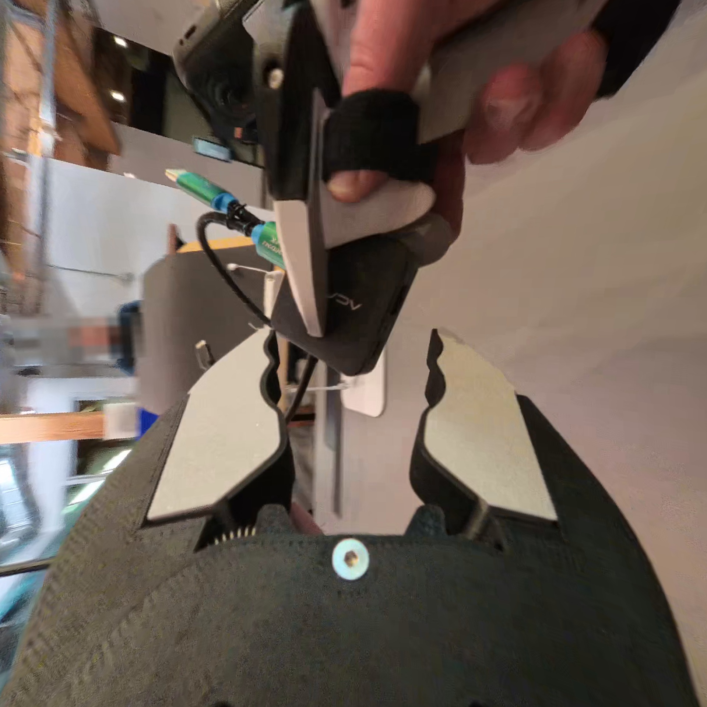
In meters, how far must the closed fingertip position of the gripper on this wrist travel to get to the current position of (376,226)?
0.048

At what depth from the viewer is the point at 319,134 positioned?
10.5 cm

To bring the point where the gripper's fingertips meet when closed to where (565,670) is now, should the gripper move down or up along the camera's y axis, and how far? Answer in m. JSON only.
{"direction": "down", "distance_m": 0.051}

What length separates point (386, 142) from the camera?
0.100 metres

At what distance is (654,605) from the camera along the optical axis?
47 millimetres

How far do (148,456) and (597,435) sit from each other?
258 millimetres

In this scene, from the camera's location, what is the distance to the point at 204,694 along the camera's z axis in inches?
1.45

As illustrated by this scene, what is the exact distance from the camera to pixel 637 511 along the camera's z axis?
0.185 m

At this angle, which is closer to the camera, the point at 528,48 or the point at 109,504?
the point at 109,504

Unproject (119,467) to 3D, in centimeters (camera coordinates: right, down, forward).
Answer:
(-5.4, 2.6, 6.8)

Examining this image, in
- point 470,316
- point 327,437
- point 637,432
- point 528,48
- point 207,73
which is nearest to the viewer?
point 528,48

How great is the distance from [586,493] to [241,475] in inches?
2.93

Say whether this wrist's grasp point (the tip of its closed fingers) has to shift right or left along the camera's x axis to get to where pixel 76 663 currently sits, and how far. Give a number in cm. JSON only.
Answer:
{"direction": "left", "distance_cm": 3.8}

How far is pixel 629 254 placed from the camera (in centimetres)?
19.4

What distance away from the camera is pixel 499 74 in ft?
0.313

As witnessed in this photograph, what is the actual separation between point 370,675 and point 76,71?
734.0cm

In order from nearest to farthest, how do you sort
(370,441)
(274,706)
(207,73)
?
(274,706), (207,73), (370,441)

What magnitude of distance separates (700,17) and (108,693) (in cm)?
35.2

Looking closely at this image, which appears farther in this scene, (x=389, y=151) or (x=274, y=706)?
(x=389, y=151)

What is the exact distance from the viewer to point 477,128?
114 millimetres

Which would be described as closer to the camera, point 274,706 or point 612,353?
point 274,706

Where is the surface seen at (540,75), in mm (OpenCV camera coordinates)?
(62, -92, 98)

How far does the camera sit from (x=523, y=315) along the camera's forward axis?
0.853ft

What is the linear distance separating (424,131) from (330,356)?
99 millimetres

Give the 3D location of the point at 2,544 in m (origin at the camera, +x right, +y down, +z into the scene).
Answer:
(-2.881, 1.565, 2.431)

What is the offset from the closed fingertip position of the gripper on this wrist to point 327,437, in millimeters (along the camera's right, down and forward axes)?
(-63, 210, 562)

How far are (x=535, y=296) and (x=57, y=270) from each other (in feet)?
17.195
